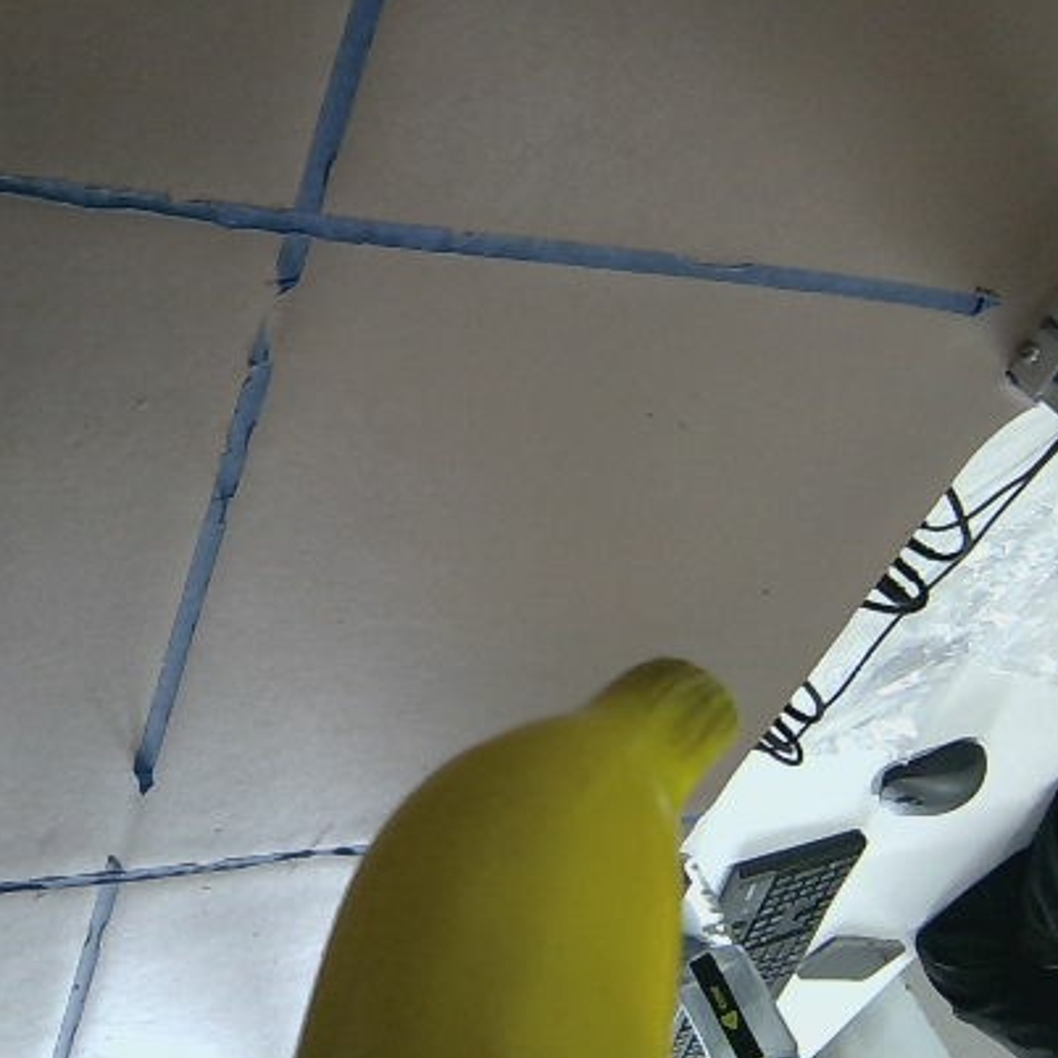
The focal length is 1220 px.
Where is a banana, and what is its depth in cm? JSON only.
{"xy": [498, 969], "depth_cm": 15.8}
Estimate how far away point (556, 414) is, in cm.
52.6
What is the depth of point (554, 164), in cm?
44.0
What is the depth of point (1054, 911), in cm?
130.1
